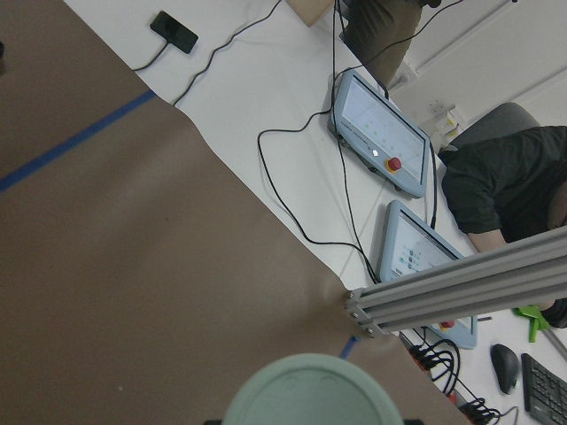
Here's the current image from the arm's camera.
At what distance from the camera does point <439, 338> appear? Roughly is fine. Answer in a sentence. Point <439, 338> has a depth from the camera of 32 in.
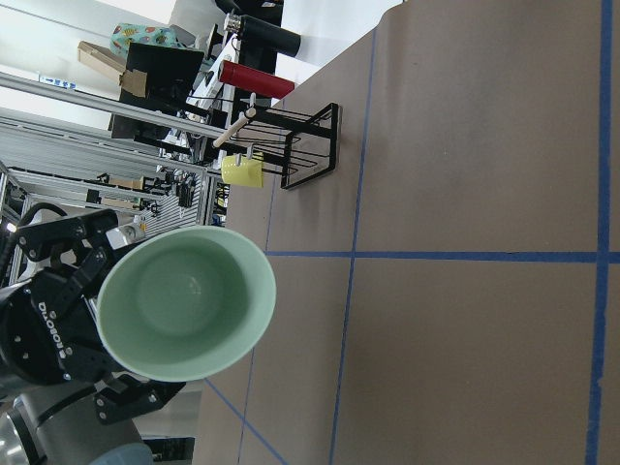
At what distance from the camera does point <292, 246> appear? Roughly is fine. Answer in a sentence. Point <292, 246> has a depth from the camera of 38 in.
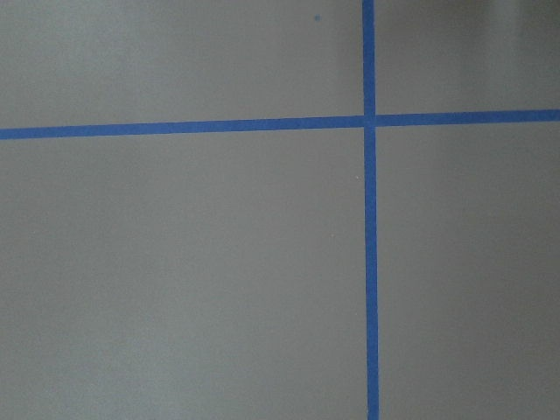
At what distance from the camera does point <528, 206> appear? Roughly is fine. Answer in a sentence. Point <528, 206> has a depth from the camera of 14 in.
